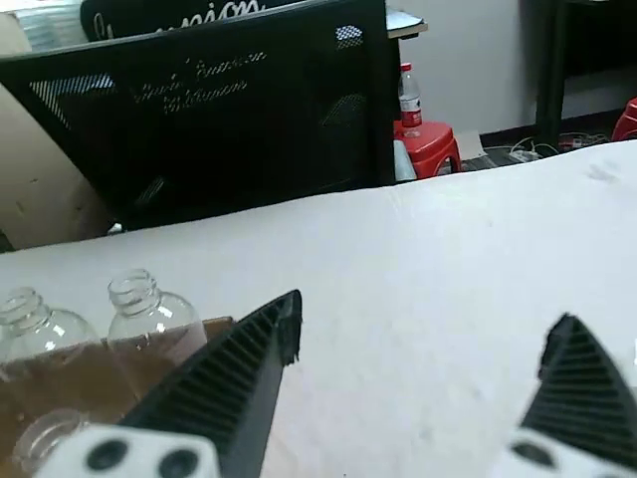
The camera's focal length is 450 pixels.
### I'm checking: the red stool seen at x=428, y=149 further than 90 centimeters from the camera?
Yep.

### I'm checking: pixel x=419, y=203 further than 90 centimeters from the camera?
Nope.

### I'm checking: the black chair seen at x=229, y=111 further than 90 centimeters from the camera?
Nope.

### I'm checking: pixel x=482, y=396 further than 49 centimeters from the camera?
Nope.

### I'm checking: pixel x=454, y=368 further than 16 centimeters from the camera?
Yep.

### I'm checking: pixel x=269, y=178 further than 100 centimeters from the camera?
Nope.

